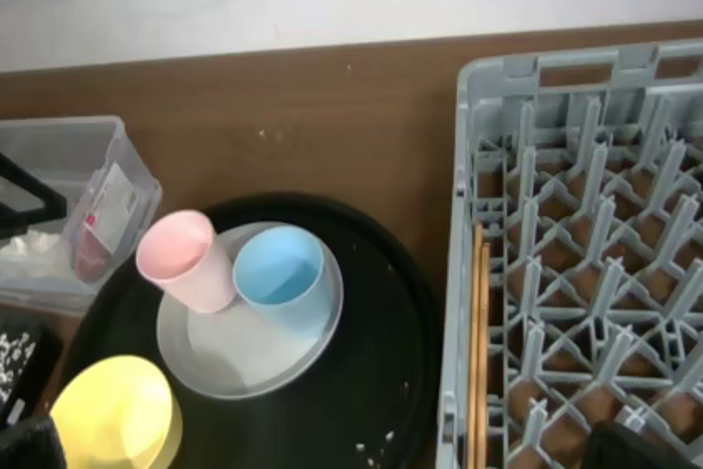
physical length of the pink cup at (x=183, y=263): 98 millimeters
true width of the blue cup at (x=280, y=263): 88 millimeters
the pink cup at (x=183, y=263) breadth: 70 millimeters
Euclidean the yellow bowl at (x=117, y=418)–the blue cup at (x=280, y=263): 210 millimeters
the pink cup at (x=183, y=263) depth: 508 millimeters
